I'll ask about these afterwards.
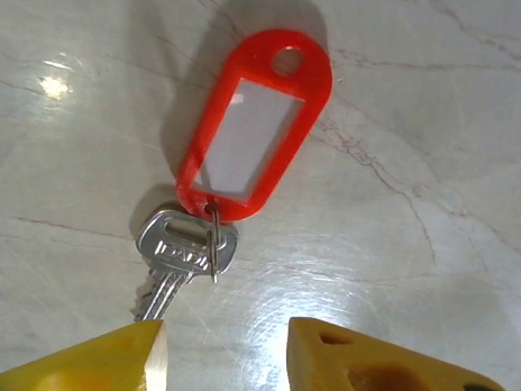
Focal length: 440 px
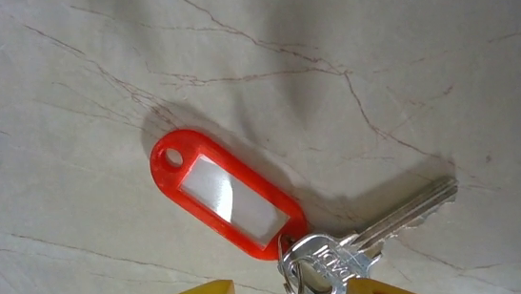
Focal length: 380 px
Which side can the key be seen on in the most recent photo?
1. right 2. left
1
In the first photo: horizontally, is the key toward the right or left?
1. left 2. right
1
